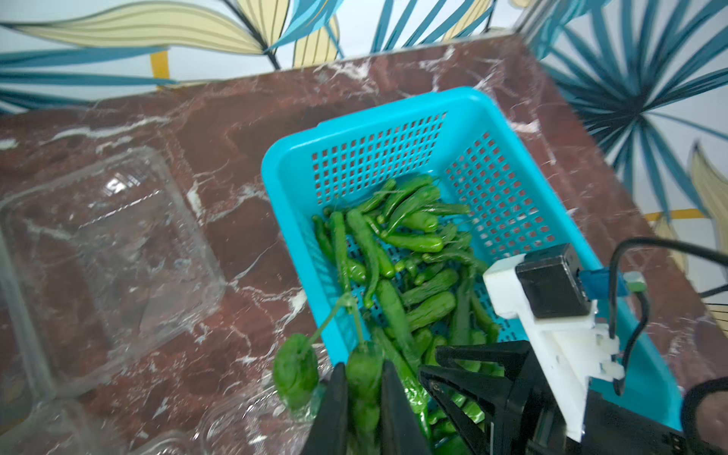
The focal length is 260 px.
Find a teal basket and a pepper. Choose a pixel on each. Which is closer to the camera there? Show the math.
Teal basket: pixel (446, 135), depth ≈ 32.6 cm
Pepper: pixel (355, 218), depth ≈ 29.3 cm
Comparison: 29.3 < 32.6
Closer to the camera: pepper
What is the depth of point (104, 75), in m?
0.316
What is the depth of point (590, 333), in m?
0.145
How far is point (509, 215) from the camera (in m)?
0.305
